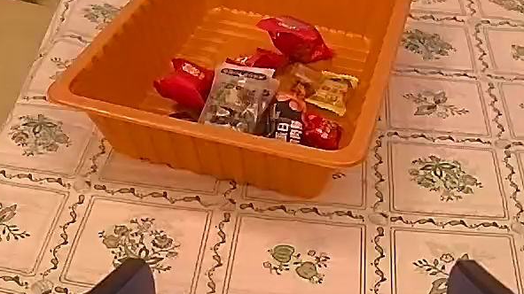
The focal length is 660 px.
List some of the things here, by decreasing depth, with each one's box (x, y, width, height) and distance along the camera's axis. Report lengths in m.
1. red snack packet: [257, 16, 76, 47]; 0.534 m
2. yellow snack packet: [308, 73, 52, 44]; 0.518 m
3. red snack packet: [153, 58, 62, 54]; 0.487 m
4. clear snack packet: [199, 65, 79, 69]; 0.467 m
5. red snack packet: [301, 112, 41, 38]; 0.467 m

